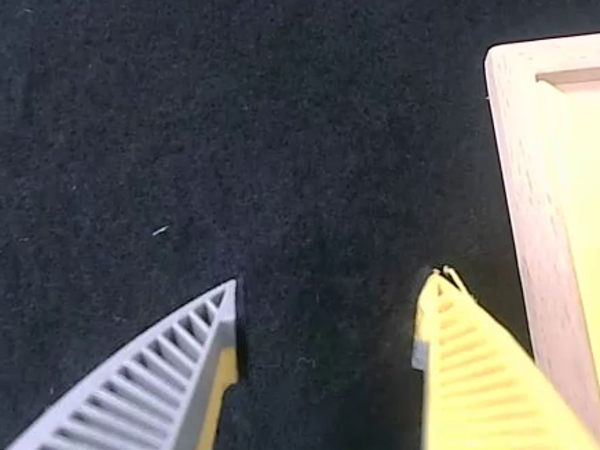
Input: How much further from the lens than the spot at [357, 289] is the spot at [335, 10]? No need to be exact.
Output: 25mm
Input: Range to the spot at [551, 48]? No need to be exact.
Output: 164mm
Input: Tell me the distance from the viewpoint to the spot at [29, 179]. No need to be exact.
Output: 170mm
